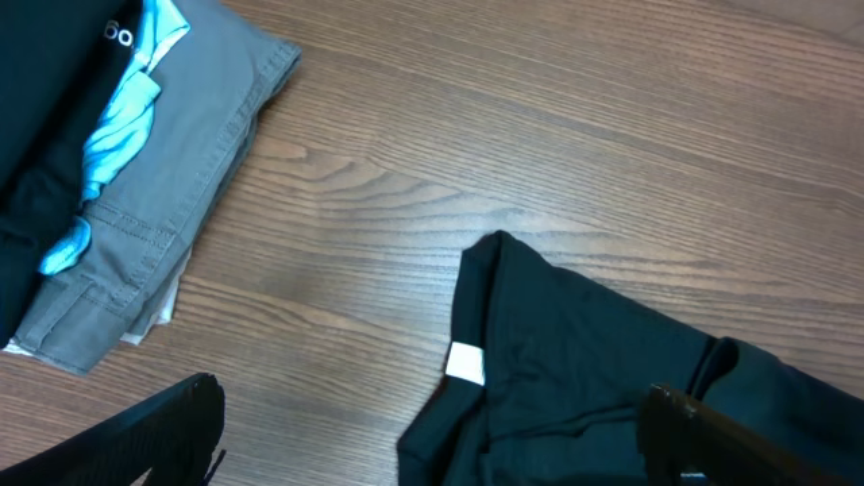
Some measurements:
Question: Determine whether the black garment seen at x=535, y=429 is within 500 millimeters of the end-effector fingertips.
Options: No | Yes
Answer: Yes

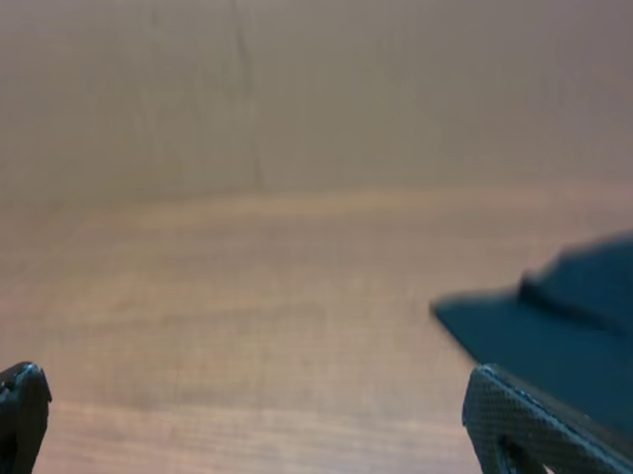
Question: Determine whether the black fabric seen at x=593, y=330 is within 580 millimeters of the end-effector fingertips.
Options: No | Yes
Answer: Yes

